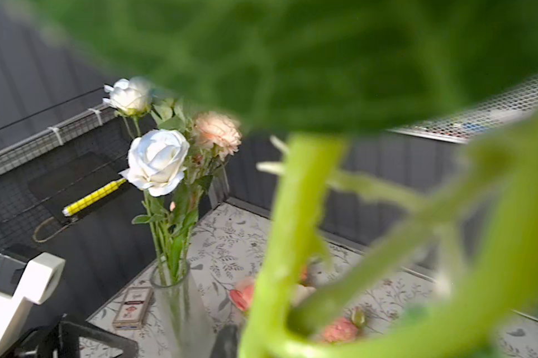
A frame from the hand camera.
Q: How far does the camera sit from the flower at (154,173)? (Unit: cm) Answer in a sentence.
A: It's about 43.2 cm away.
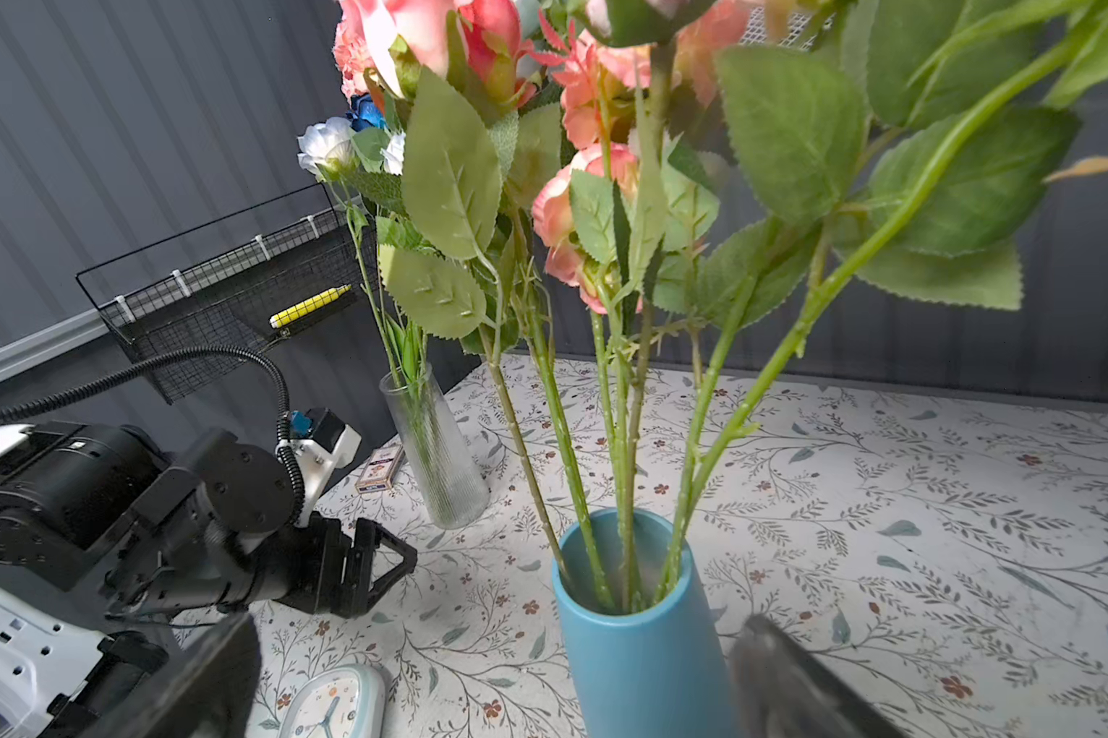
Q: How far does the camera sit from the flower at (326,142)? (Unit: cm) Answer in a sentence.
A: It's about 56.9 cm away.
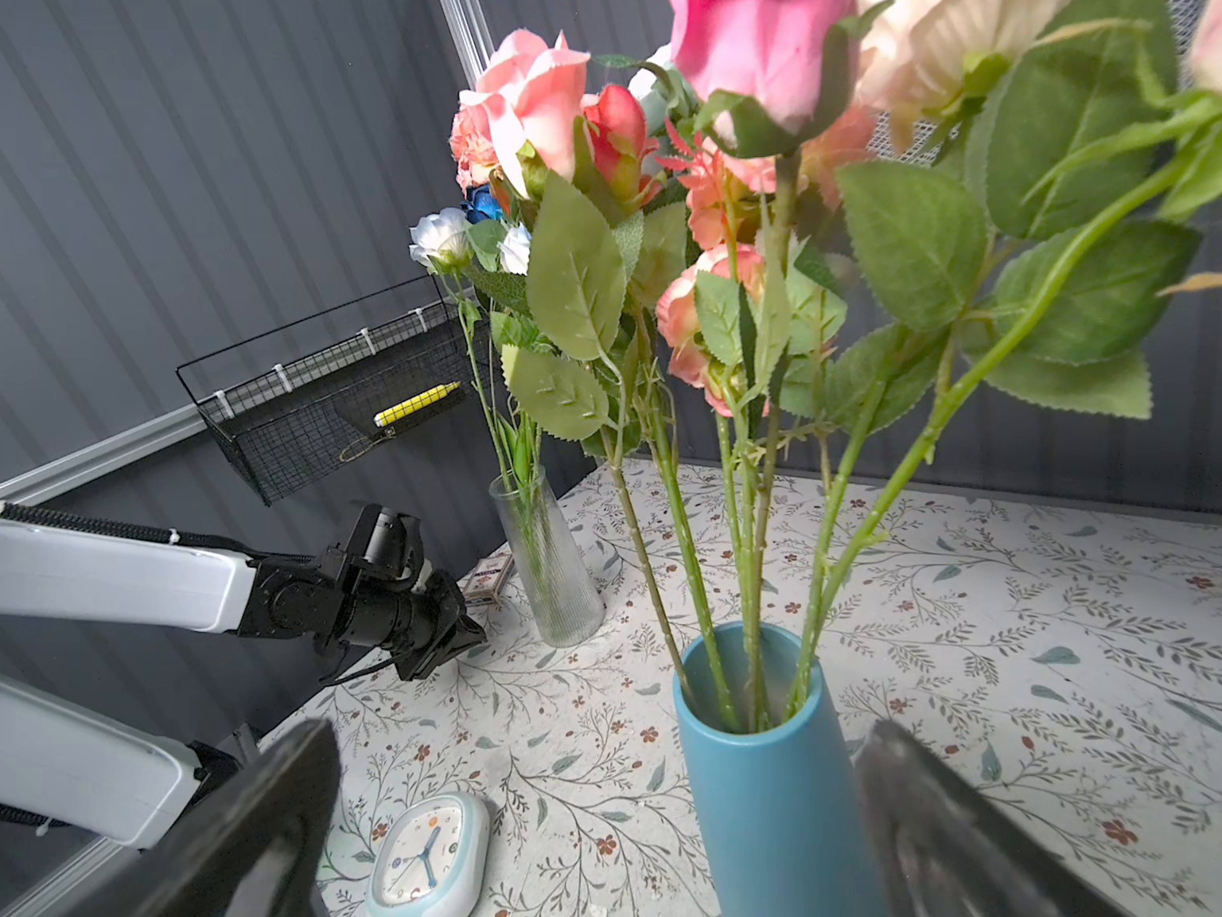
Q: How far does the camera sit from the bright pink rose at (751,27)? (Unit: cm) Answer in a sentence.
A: It's about 13.4 cm away.
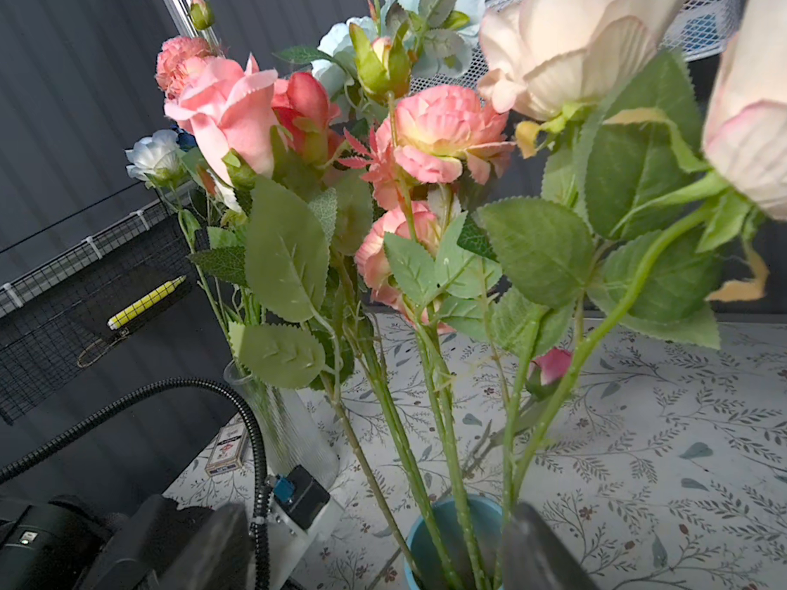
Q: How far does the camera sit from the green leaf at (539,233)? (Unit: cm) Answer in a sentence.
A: It's about 16.9 cm away.
